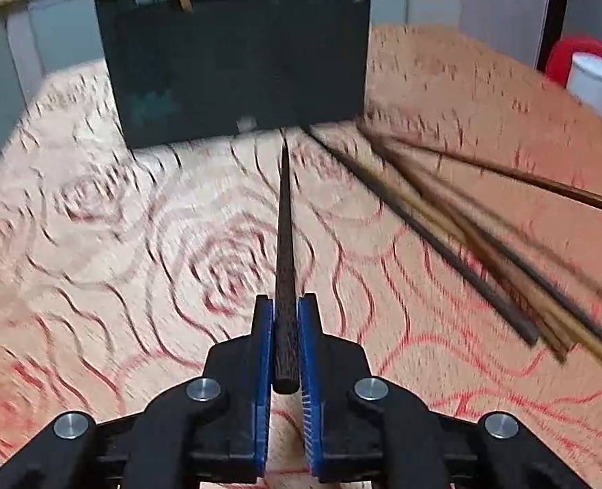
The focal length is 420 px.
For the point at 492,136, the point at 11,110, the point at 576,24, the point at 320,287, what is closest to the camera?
the point at 320,287

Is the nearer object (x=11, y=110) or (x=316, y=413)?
(x=316, y=413)

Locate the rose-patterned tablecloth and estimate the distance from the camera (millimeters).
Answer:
(117, 245), 247 millimeters

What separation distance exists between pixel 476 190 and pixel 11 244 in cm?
33.6

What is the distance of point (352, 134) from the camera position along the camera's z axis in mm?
344

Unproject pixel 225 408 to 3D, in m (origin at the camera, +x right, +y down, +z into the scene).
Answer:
(-0.013, 0.030, 0.073)

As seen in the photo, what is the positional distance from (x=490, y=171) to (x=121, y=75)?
29.6 centimetres

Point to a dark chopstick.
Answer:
[284, 245]

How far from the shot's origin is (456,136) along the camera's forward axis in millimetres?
346

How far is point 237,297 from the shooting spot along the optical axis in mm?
221

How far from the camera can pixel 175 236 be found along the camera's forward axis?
0.834 feet

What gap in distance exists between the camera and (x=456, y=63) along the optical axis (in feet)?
1.60

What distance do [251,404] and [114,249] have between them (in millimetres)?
204

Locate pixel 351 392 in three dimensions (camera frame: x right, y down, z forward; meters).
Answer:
(0.010, 0.028, 0.076)

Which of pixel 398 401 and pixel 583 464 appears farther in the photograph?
pixel 583 464

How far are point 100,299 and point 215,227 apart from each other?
0.09 metres

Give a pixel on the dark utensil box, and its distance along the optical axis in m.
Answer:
[240,61], 0.295 m

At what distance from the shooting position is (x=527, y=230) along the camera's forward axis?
0.848 ft

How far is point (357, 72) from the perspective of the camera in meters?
0.33

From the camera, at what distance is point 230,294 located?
222 mm
